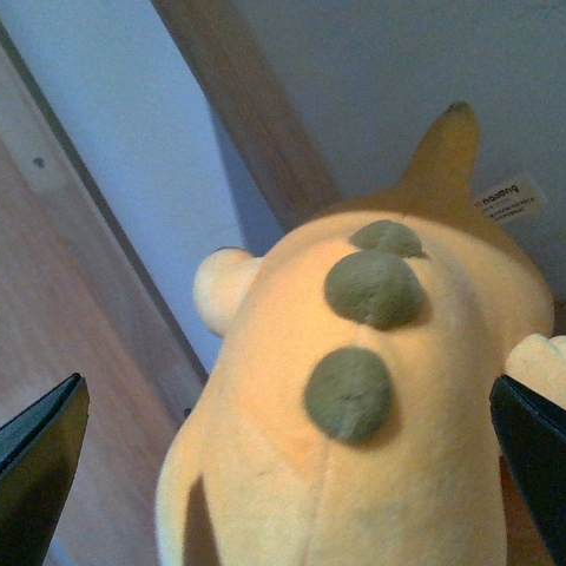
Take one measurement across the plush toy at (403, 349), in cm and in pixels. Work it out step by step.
True size ≈ 14.1 cm
Edges: (199, 313), (532, 373)
Size in the image = √((532 − 199)² + (373 − 313)²) = 338 px
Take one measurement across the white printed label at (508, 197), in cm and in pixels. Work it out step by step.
True size ≈ 1.9 cm
Edges: (502, 183), (517, 217)
Size in the image = √((517 − 502)² + (217 − 183)²) = 37 px
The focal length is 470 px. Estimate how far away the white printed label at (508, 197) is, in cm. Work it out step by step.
Distance = focal length × true size ÷ size in the image = 470 × 1.9 ÷ 37 = 24.1 cm
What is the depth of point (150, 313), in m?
0.551
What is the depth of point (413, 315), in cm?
10.3
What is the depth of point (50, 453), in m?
0.085
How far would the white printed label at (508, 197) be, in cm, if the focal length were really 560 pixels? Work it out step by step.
Distance = focal length × true size ÷ size in the image = 560 × 1.9 ÷ 37 = 28.8 cm
